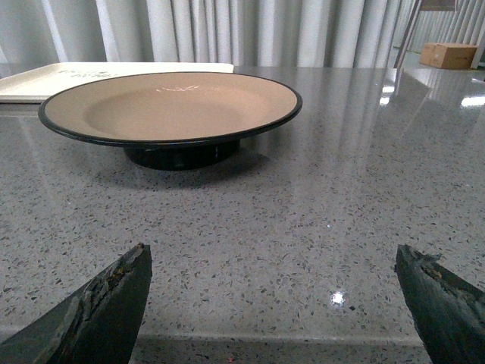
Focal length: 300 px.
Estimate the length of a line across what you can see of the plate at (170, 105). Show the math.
Actual size ≈ 18.3 cm
Edge pixels: (41, 121), (288, 121)
Size in the image = 288 − 41 = 247 px
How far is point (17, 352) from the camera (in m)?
0.058
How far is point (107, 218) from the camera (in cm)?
19.3
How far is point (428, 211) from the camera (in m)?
0.204
